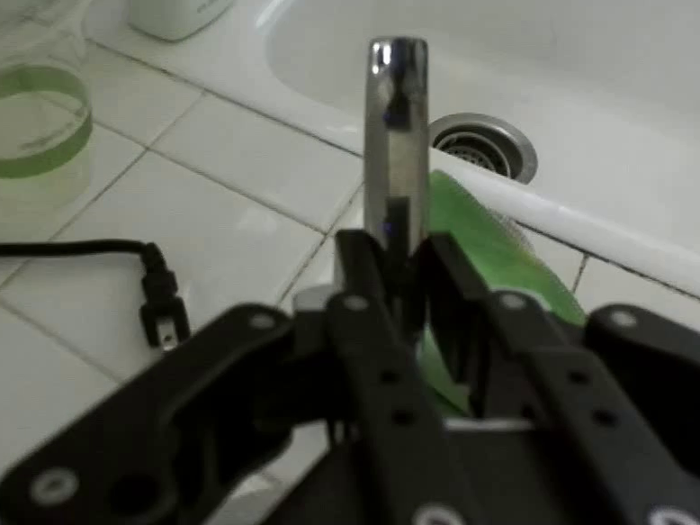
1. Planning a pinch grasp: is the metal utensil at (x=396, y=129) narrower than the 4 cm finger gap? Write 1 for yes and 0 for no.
1
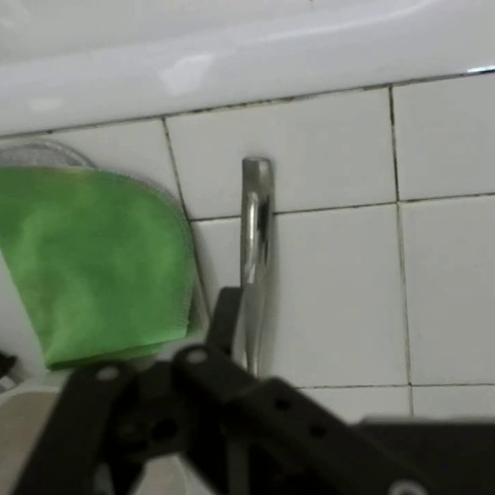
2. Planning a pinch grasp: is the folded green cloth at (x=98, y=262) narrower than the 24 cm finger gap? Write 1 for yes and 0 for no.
1
